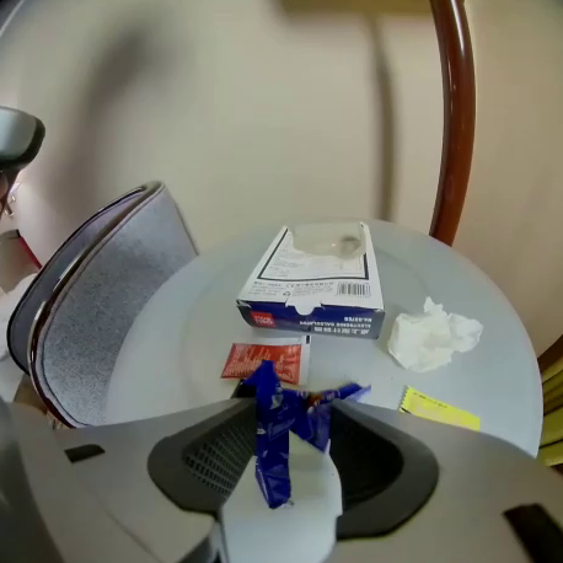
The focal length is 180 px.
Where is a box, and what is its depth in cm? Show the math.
Location: (299, 291)
Edges: (247, 280), (379, 280)
Size in the image = 379 − 247 = 132 px
True size ≈ 12.0 cm
Depth = focal length × true size ÷ size in the image = 180 × 12.0 ÷ 132 = 16.4 cm
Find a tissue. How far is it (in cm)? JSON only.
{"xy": [424, 341], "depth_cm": 13.1}
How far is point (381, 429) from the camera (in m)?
0.07
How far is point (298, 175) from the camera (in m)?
0.52
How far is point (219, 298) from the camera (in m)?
0.23
